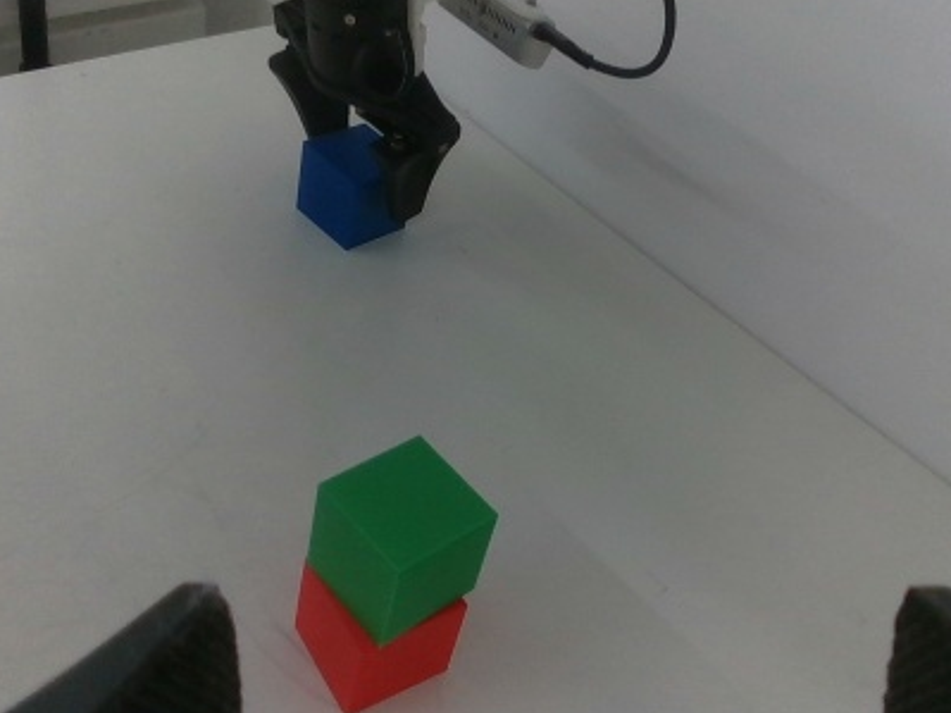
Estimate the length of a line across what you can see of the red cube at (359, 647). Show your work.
Actual size ≈ 6.7 cm
Edges: (298, 633), (447, 667)
Size in pixels = √((447 - 298)² + (667 - 633)²) = 153 px
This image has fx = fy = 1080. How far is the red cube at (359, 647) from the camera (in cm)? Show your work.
Depth = focal length · actual size / size in pixels = 1080 · 6.7 / 153 = 47.3 cm
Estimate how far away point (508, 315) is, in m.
0.660
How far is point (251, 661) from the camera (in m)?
0.464
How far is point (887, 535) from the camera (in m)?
0.605
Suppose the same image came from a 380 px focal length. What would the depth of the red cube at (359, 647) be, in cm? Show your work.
Depth = focal length · actual size / size in pixels = 380 · 6.7 / 153 = 16.6 cm
